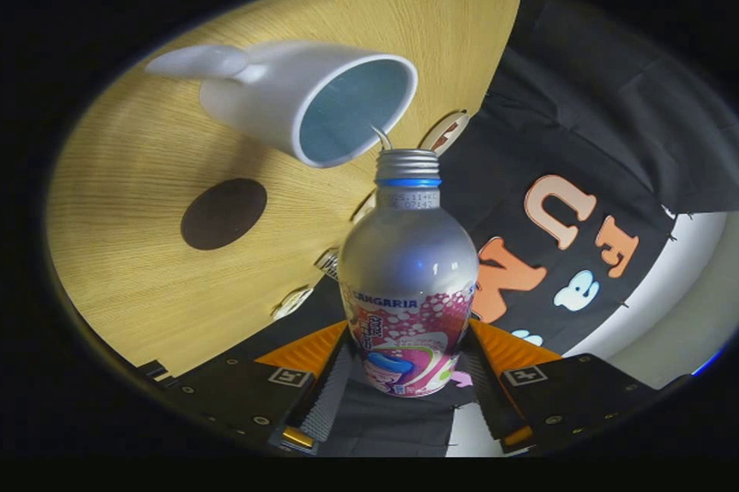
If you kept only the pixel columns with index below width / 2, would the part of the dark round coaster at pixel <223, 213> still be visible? yes
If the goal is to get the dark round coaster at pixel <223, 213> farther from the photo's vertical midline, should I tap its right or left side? right
